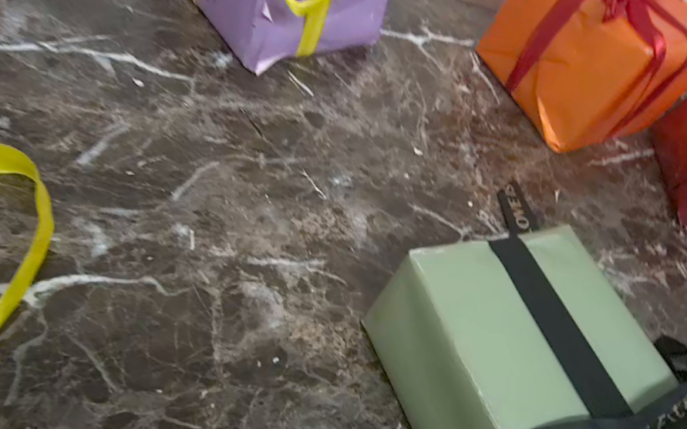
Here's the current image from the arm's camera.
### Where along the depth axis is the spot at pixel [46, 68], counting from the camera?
32.6 cm

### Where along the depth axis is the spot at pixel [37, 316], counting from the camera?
24.0 cm

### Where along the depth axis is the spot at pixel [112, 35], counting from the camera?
36.4 cm

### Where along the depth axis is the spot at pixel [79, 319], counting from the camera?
24.5 cm

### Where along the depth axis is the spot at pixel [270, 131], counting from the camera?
36.5 cm

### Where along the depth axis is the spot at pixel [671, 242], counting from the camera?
47.2 cm

